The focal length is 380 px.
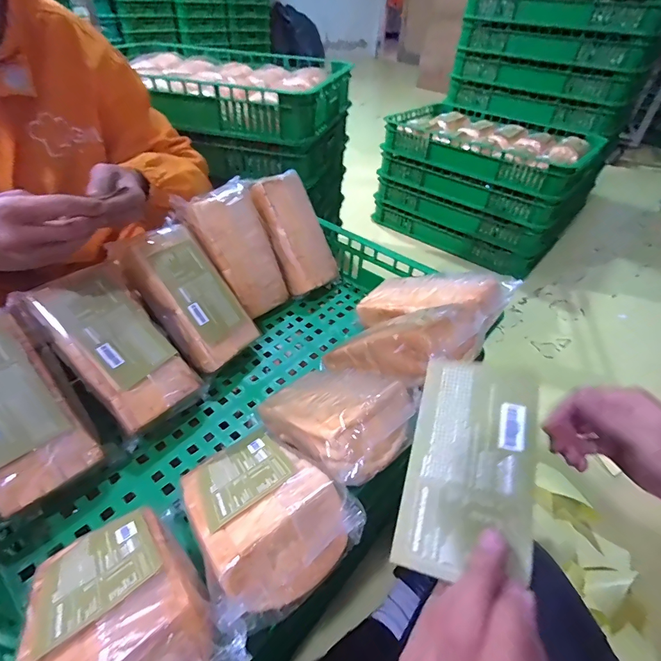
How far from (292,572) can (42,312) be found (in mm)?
375

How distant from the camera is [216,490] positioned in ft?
0.978

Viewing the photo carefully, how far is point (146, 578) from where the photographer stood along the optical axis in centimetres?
23.0

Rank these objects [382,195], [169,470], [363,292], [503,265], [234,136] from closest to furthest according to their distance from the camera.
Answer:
[169,470]
[363,292]
[234,136]
[503,265]
[382,195]

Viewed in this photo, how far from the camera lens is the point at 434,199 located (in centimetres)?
125.9

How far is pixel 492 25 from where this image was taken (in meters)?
1.292

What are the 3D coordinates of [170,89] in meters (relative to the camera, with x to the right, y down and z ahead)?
(-0.308, -0.463, 0.730)

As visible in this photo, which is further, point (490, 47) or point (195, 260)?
point (490, 47)

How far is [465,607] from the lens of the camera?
173 mm

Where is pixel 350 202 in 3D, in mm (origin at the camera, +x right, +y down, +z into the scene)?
(76, -480, 1424)

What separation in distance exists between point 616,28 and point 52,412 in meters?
1.617

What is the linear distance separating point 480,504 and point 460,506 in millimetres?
11

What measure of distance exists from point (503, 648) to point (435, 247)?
1292 mm

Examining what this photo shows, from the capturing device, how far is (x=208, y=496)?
0.295m

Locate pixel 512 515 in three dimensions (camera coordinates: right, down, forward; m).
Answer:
(0.099, 0.101, 0.206)

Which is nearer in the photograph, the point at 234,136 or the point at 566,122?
the point at 234,136

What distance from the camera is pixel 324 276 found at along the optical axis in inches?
25.38

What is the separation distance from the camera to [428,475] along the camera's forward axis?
22.9 centimetres

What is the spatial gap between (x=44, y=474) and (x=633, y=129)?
9.471 ft

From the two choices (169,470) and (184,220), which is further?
(184,220)

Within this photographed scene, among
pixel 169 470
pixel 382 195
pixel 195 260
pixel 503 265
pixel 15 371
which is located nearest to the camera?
pixel 15 371

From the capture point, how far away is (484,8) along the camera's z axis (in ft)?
4.195

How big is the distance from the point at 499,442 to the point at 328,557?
5.33 inches
